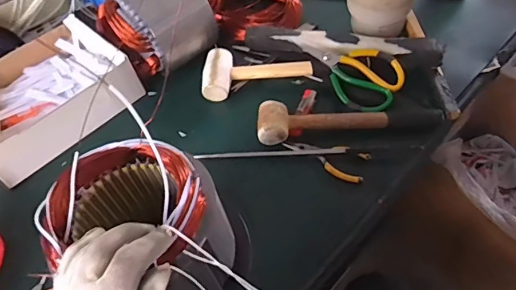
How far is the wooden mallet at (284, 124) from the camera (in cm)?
61.3
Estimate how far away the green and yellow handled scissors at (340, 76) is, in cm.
65.8
